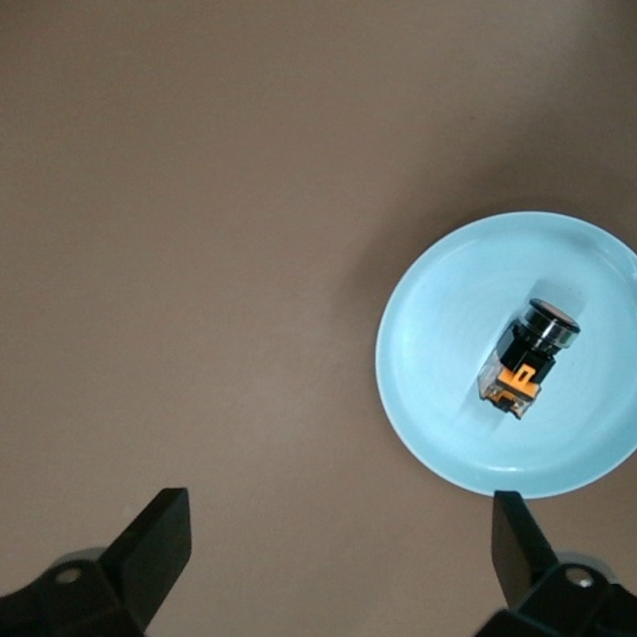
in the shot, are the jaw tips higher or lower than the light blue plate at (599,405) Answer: Lower
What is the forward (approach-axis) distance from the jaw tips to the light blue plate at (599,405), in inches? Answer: 6.8 in
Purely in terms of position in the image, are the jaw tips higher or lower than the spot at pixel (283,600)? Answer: Higher
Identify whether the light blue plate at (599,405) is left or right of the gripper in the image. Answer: Right
